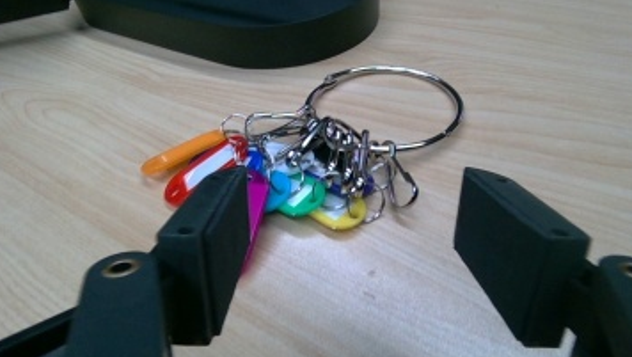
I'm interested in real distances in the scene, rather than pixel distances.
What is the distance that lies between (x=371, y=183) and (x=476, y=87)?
106 millimetres

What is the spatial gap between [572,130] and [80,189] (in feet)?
0.825

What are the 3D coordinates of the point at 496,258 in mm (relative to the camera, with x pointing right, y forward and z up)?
(39, 82, -17)

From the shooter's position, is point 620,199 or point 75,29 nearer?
point 620,199

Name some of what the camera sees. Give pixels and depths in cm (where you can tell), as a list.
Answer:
- tray wall (240, 9): 33.0 cm
- large steel ring (460, 105)

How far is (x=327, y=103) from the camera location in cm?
22.7

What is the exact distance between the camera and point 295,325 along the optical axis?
0.450 ft

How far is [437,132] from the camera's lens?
0.201 meters

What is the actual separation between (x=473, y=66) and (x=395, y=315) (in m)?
0.174

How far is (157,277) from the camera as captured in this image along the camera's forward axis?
0.209 ft

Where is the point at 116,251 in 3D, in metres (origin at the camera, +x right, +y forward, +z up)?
(-0.086, 0.167, -0.031)

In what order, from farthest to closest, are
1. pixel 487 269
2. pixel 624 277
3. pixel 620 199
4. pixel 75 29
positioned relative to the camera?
pixel 75 29 > pixel 620 199 > pixel 487 269 > pixel 624 277

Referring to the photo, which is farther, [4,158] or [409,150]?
[4,158]

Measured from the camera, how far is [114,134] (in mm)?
226

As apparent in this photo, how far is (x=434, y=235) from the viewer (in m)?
0.158

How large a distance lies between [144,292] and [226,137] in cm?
14.4

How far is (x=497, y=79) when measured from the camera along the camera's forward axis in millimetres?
230

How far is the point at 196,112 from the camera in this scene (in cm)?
23.4
